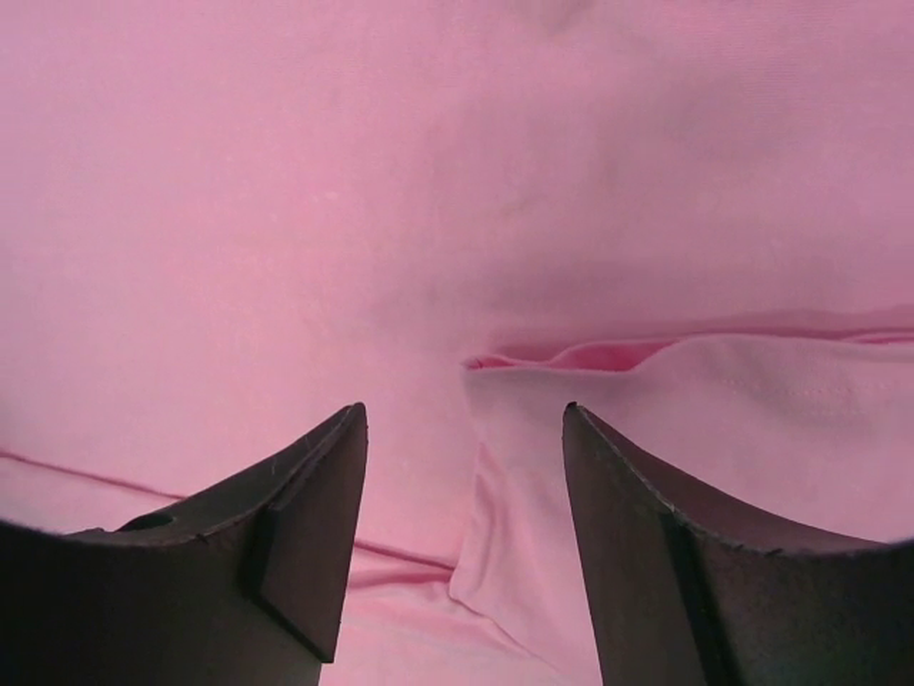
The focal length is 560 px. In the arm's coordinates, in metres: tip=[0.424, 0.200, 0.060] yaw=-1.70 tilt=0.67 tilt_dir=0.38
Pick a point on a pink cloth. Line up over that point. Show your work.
Pink cloth: at (277, 207)
Spot straight below the gripper: (516, 365)
Gap right in the image ~ -0.090 m
Gap up in the image ~ 0.051 m
Image right, in the arm's axes = (cos(yaw), sin(yaw)) = (cos(-1.70), sin(-1.70)) = (-0.129, -0.992)
Image up, in the arm's axes = (-sin(yaw), cos(yaw)) = (0.992, -0.129)
Move = gap right * image right + gap up * image up = -0.090 * (-0.129, -0.992) + 0.051 * (0.992, -0.129) = (0.062, 0.083) m
Target = tip + move = (0.424, 0.200) + (0.062, 0.083) = (0.486, 0.283) m
Length of the move = sqrt(0.062**2 + 0.083**2) = 0.104 m
Already lined up (within 0.02 m)? 0.104 >= 0.02, so no
